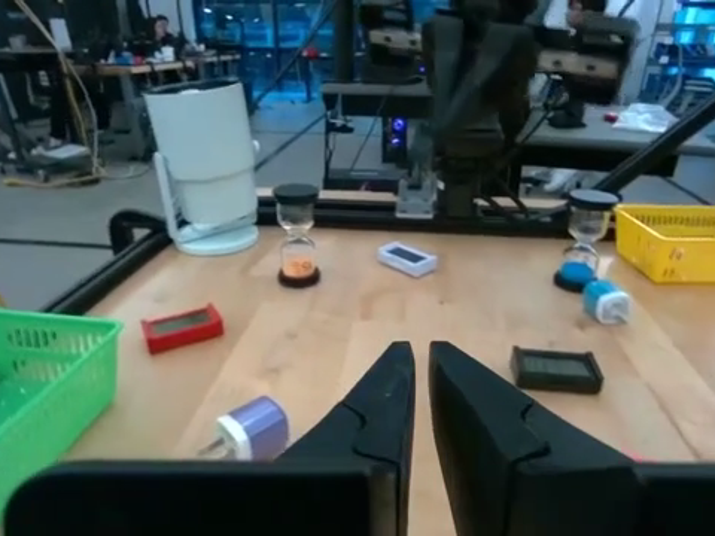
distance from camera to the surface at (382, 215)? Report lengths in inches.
25.7
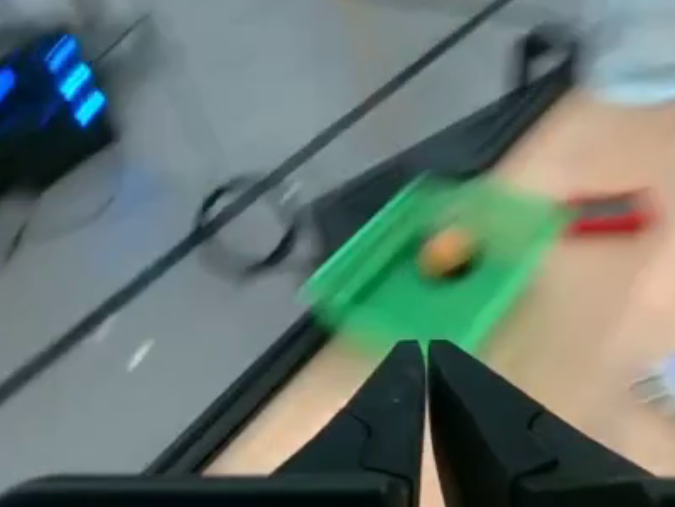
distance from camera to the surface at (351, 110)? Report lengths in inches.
83.2
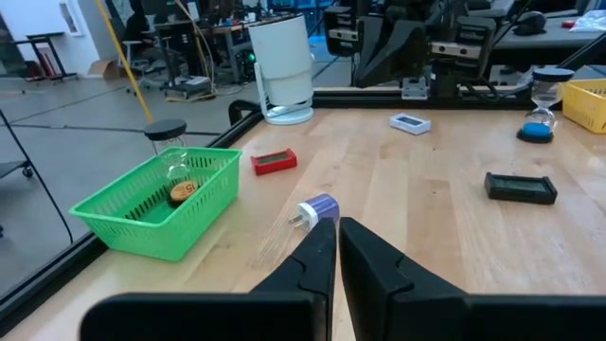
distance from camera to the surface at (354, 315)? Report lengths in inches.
3.4
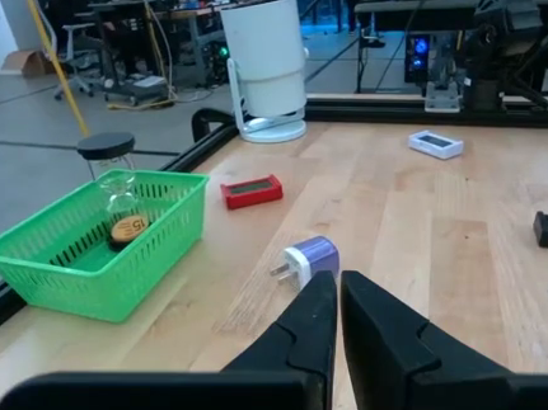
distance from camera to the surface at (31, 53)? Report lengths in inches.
217.9
